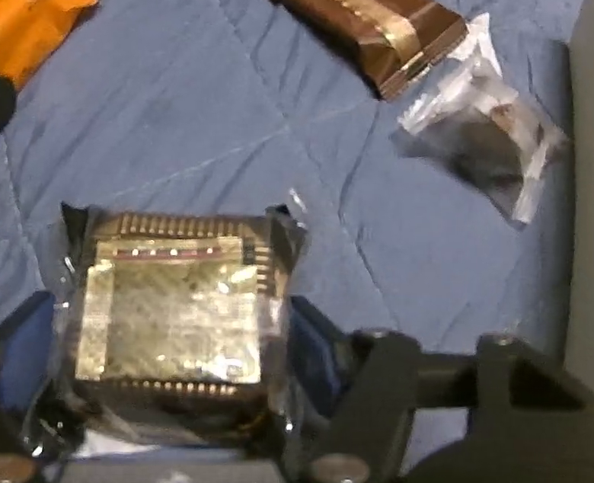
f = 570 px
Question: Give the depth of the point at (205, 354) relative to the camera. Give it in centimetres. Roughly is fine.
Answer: Approx. 12 cm

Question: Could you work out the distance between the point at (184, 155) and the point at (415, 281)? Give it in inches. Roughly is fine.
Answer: Approx. 4 in

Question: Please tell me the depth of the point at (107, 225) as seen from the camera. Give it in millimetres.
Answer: Approx. 133 mm

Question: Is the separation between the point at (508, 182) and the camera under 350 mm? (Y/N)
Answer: Y

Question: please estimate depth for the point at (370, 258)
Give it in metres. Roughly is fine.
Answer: Approx. 0.18 m

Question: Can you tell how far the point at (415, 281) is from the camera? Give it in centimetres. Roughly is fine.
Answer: Approx. 18 cm

